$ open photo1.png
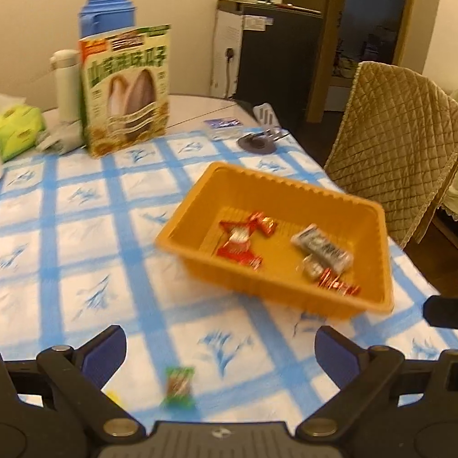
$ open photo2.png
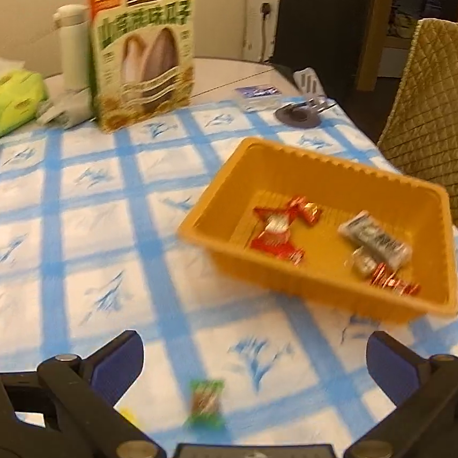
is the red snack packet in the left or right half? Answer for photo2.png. right
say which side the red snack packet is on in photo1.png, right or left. right
